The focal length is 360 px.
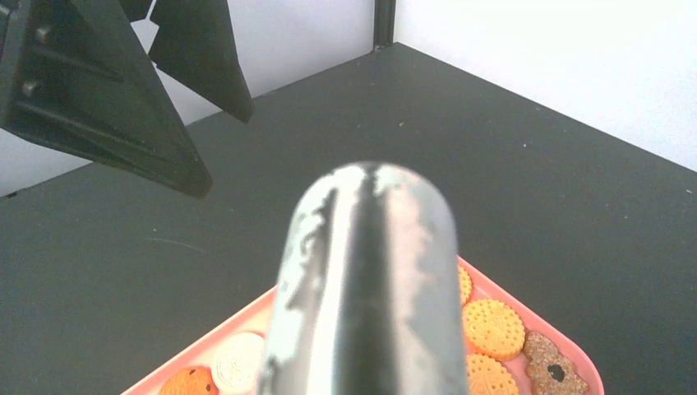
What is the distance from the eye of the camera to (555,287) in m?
0.305

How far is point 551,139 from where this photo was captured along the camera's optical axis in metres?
0.450

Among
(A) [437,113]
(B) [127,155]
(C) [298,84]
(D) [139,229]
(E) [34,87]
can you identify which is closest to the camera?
(E) [34,87]

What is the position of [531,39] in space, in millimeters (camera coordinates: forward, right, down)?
(499, 264, -225)

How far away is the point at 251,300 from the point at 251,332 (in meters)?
0.030

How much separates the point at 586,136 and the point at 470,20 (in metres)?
0.252

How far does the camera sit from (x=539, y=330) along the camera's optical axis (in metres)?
0.273

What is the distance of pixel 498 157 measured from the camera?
0.428 metres

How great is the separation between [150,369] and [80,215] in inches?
8.24

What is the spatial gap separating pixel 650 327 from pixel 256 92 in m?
0.565

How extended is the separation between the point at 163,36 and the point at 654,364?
1.322ft

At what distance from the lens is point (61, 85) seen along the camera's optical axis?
0.127m

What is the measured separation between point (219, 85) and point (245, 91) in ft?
0.052

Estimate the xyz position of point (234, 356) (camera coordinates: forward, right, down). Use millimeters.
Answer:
(265, -82, 118)

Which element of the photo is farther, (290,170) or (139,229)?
(290,170)

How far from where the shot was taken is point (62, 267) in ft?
1.087

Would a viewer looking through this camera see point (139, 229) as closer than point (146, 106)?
No

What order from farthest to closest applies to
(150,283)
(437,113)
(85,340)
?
(437,113)
(150,283)
(85,340)

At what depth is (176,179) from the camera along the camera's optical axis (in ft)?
0.499

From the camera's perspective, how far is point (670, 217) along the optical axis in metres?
0.356

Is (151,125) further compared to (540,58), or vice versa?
(540,58)

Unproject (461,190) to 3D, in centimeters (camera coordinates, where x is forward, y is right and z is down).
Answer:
(39.0, 12.8, -0.9)

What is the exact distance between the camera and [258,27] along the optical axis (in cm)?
52.9
